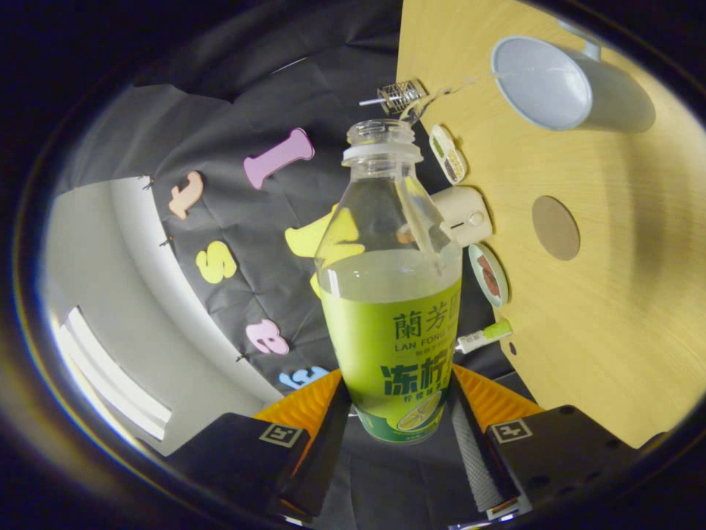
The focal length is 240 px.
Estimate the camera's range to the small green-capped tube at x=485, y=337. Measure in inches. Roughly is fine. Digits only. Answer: 24
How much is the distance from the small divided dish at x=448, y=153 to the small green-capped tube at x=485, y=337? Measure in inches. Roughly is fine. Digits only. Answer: 25
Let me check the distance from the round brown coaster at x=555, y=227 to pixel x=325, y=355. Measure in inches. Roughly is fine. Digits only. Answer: 43
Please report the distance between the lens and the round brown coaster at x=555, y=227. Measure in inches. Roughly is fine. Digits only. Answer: 10
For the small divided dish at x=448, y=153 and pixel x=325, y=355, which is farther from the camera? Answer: pixel x=325, y=355
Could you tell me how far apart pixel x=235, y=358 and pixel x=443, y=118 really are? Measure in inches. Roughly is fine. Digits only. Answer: 65
